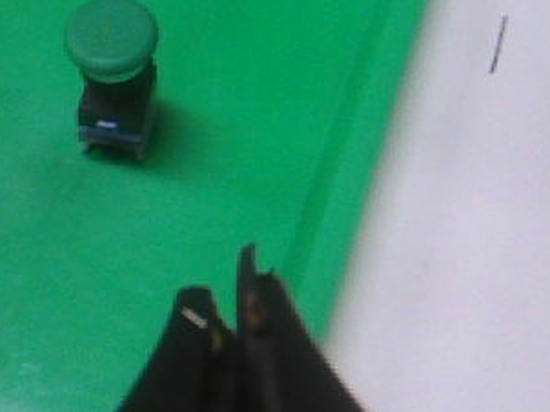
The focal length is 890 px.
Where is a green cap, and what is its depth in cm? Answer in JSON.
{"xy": [110, 33], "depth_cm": 35.3}
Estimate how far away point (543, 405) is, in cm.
35.6
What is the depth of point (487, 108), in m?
0.431
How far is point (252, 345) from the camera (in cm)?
9.5
